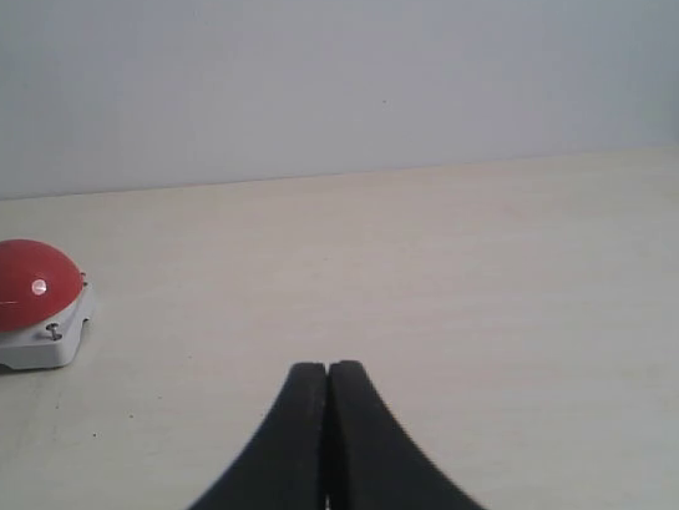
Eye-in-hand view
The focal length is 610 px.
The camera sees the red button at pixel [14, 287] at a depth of 41 cm.
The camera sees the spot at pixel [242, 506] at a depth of 7 cm.
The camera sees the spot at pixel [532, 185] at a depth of 64 cm.
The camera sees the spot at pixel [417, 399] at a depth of 39 cm.
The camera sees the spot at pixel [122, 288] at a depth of 51 cm.
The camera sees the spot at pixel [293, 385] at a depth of 10 cm.
